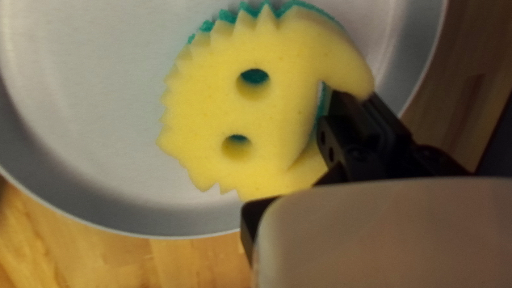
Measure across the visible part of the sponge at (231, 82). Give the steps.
Real span ≈ 6.9 cm
Edge pixels: (180, 52), (311, 129)
Span in the image = √((311 − 180)² + (129 − 52)²) = 152 px
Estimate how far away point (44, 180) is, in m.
0.188
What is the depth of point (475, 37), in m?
0.223
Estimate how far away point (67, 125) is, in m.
0.189
